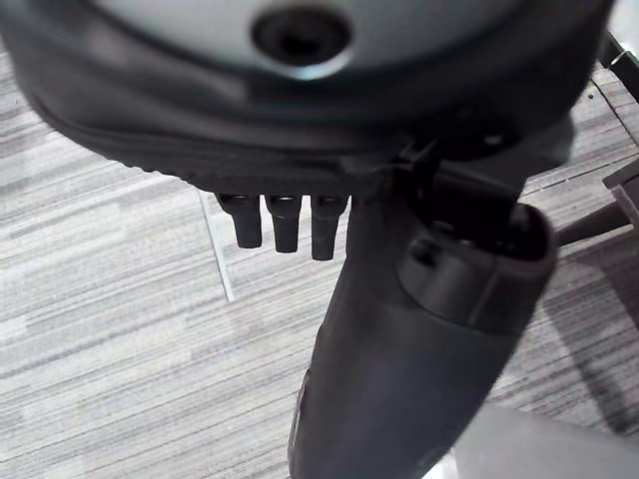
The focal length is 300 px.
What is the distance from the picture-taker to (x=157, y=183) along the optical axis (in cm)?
70.6

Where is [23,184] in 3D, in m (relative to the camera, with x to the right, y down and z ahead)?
(-0.708, -0.152, 0.709)

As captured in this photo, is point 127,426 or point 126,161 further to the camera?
point 127,426

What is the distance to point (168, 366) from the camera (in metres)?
0.567

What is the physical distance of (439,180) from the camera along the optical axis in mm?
55

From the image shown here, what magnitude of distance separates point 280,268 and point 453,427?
0.572 m

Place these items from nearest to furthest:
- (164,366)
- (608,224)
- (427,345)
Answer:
(427,345) < (608,224) < (164,366)

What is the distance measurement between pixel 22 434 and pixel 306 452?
0.726 meters

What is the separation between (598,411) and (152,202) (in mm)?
1006

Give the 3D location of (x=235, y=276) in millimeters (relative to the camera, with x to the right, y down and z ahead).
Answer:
(-181, 59, 626)

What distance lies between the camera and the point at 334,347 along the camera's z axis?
0.290 ft

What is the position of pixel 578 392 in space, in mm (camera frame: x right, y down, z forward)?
(489, 277, 577)

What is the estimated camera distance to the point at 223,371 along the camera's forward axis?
0.563 meters

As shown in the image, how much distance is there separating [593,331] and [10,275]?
1209 millimetres

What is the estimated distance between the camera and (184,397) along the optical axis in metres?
0.549

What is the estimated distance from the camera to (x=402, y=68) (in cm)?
4.2

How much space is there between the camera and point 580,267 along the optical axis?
65.2 cm

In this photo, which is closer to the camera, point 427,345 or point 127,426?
point 427,345

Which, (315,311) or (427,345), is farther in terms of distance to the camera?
(315,311)

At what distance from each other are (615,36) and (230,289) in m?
1.157

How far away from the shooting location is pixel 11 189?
0.705m

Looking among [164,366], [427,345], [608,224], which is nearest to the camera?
[427,345]

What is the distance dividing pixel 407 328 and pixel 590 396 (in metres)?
0.759
